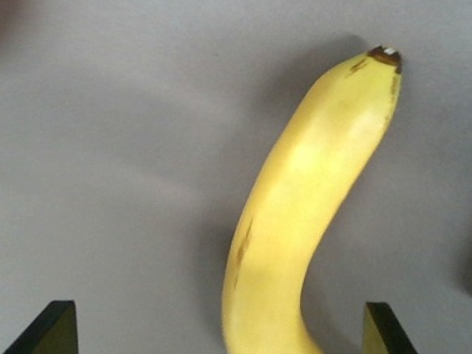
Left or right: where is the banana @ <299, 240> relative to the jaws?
For the banana @ <299, 240>, it's right.
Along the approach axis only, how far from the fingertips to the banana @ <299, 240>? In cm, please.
The banana @ <299, 240>: 4.2 centimeters.
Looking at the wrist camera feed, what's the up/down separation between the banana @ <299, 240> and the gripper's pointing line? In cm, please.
Roughly 1.8 centimeters up.
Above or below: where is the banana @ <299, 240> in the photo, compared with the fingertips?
In the photo, the banana @ <299, 240> is above the fingertips.
